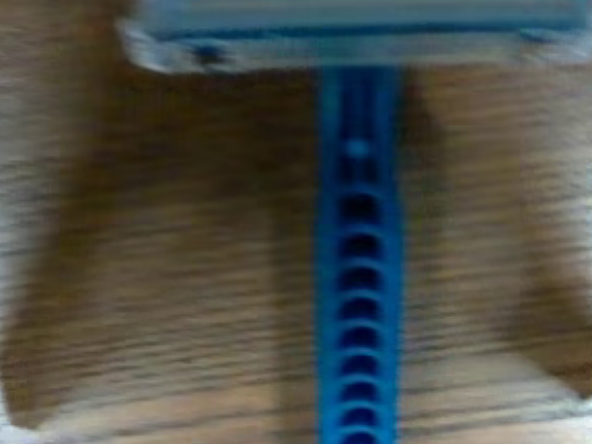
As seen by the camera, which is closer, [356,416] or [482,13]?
[482,13]

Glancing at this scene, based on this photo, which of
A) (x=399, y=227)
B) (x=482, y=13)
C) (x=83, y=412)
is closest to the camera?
(x=482, y=13)

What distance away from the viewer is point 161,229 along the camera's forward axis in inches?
3.56

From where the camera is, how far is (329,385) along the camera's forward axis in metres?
0.090

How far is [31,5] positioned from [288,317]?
0.172ft

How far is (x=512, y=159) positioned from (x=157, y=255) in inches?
1.94

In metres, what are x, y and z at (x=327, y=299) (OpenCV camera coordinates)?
(0.004, 0.010, 0.084)

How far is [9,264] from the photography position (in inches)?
3.66

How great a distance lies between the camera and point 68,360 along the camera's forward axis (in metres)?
0.100

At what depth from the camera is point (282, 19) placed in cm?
6.0

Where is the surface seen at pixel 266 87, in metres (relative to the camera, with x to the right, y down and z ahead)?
(-0.004, -0.017, 0.082)

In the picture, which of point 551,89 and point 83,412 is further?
point 83,412

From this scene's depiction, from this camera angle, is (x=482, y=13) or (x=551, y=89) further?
(x=551, y=89)

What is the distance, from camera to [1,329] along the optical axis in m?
0.098

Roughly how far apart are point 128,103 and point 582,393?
0.080 m

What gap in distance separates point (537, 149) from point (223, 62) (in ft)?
0.147

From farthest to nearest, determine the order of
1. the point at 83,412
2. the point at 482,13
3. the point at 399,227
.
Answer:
the point at 83,412
the point at 399,227
the point at 482,13

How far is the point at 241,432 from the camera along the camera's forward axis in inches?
4.18

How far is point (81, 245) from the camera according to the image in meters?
0.092

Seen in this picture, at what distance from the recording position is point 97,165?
0.087 meters

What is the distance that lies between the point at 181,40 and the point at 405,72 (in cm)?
3.2

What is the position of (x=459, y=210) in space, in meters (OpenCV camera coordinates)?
(0.022, -0.002, 0.089)
